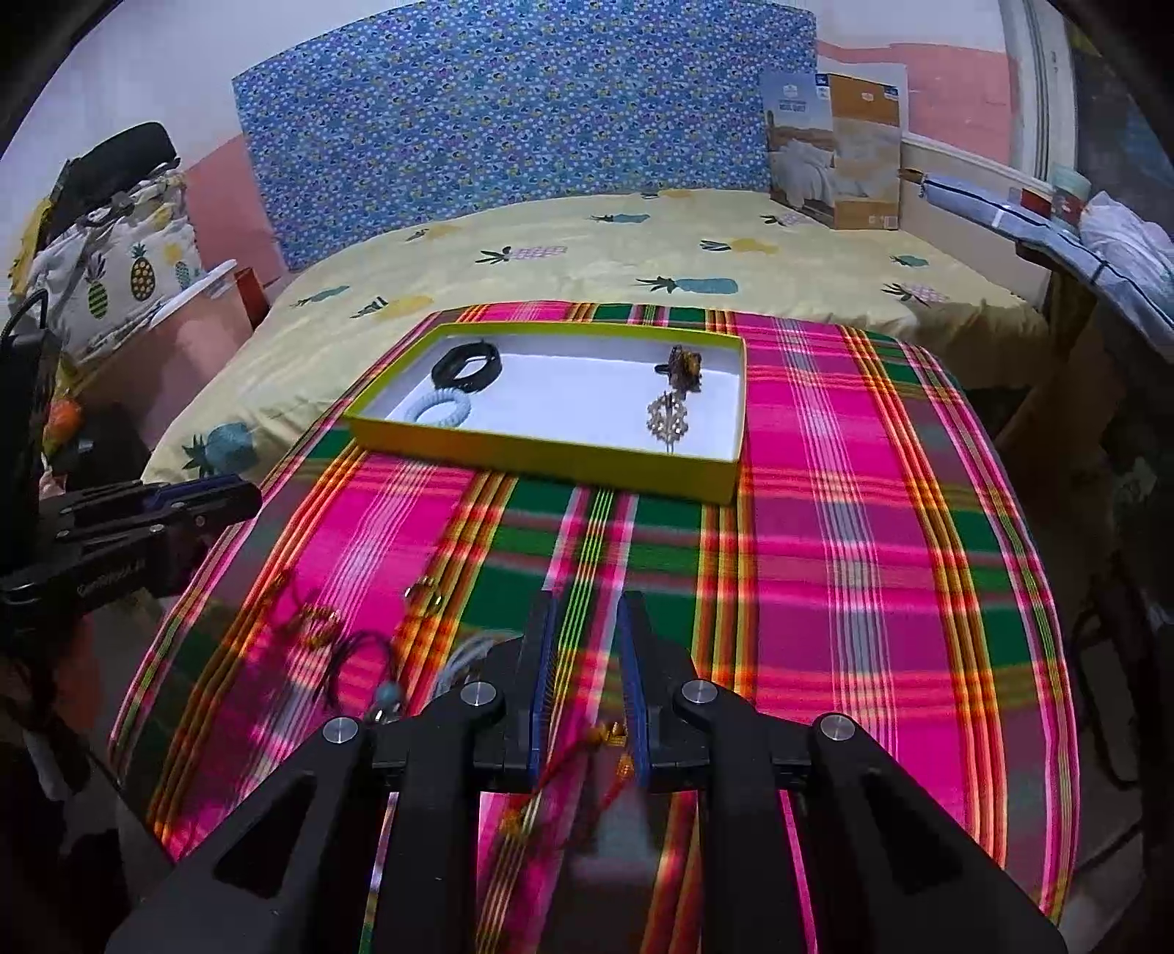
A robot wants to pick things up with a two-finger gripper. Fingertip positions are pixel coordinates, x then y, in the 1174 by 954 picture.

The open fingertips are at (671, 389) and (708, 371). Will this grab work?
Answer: Yes

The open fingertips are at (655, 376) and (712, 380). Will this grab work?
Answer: Yes

